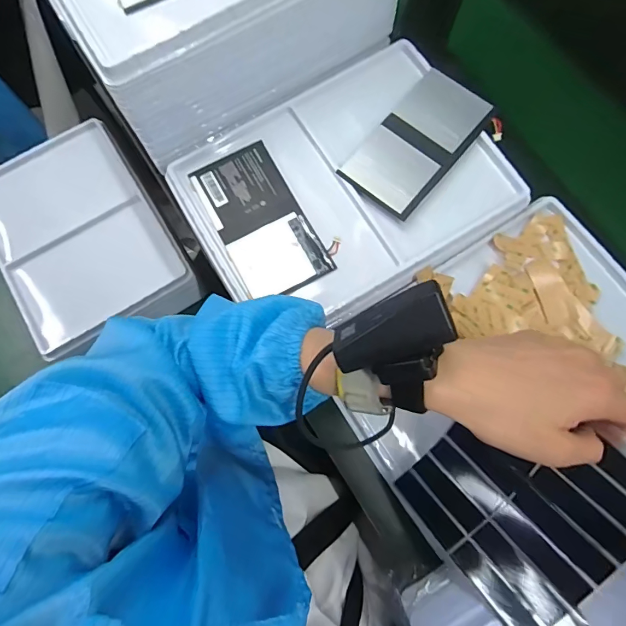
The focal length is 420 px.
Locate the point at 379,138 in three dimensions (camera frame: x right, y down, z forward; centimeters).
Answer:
(7.3, -19.3, 46.9)

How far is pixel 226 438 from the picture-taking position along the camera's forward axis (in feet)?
1.669

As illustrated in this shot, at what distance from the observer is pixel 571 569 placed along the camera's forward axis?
0.294 metres

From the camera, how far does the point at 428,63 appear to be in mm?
492

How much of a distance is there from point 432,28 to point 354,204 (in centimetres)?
22.4

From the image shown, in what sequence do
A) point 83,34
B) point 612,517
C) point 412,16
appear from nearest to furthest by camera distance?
1. point 612,517
2. point 83,34
3. point 412,16

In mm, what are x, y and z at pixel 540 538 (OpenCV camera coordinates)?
(167, 167, 311)

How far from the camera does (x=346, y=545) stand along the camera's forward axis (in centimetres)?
46.3

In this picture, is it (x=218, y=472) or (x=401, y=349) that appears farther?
(x=218, y=472)

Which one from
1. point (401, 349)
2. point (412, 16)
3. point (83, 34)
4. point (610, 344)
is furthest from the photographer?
point (412, 16)

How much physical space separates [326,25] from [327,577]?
58.2cm

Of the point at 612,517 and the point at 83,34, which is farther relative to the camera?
the point at 83,34

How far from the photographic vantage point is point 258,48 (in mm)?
427

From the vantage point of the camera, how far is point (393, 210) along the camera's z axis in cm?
44.6

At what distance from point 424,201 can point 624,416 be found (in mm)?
271

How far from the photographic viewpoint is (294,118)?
47.8 cm

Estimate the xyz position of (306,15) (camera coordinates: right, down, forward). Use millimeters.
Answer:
(-7, -299, 424)

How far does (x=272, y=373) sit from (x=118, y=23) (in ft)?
1.162

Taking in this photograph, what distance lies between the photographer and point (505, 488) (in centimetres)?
33.5

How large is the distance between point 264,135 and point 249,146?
2.2 cm

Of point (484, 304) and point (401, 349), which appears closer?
point (401, 349)

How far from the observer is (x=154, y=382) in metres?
0.273

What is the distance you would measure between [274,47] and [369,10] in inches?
4.82
